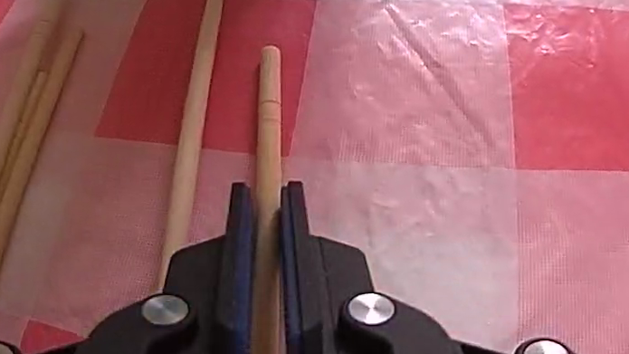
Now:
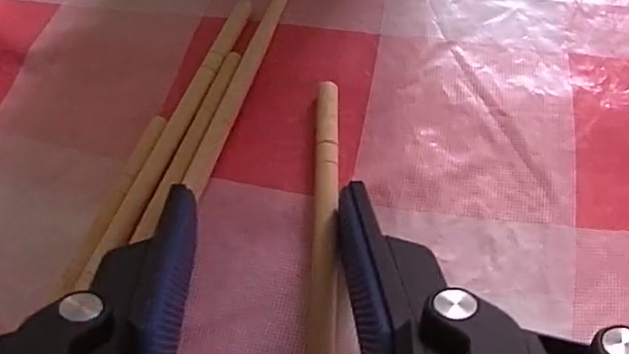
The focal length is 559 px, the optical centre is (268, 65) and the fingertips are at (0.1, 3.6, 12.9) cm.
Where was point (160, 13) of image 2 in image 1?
out of view
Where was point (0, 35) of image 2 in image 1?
out of view
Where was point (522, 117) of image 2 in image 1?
[457, 67]
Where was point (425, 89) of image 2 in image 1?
[361, 46]
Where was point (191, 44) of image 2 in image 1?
[138, 22]
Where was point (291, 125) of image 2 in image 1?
[235, 88]
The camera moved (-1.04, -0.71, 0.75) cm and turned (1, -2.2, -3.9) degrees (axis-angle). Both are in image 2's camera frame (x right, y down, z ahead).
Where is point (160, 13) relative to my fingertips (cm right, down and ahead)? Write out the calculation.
Same point in image 1: out of view, so can't triangulate
Estimated depth ≈ 18.3 cm
Right of the camera = (x − centre x) × depth / focal length = (160 − 268) × 18.3 / 559 = -3.5 cm
Down from the camera = (y − centre y) × depth / focal length = (13 − 65) × 18.3 / 559 = -1.7 cm
Offset = (right, down, depth) − fingertips = (-3.5, -1.7, 18.3) − (0.1, 3.6, 12.9) = (-3.6, -5.3, 5.4) cm
Between the fingers? no
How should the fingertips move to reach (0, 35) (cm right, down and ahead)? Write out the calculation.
Same point in image 1: out of view, so can't triangulate
Estimated depth ≈ 18.8 cm
Right of the camera ≈ -9.9 cm
Down from the camera ≈ -1.1 cm
Offset = (right, down, depth) − fingertips = (-9.9, -1.1, 18.8) − (0.1, 3.6, 12.9) = (-10.0, -4.7, 5.9) cm
Between the fingers? no
